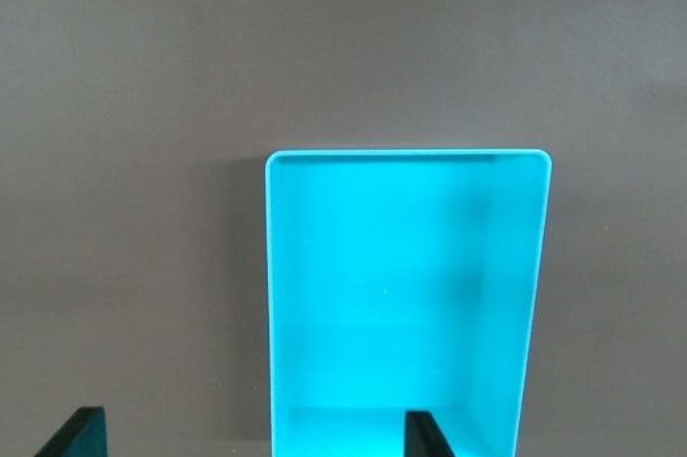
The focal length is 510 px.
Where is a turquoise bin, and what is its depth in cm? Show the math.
Location: (396, 176)
Edges: (269, 312), (533, 312)
Apparent size = 533 - 269 = 264 px
Actual size ≈ 26.4 cm
Depth = focal length · actual size / apparent size = 510 · 26.4 / 264 = 51.0 cm
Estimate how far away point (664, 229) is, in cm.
53.9
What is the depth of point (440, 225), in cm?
53.9
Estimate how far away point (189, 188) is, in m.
0.531
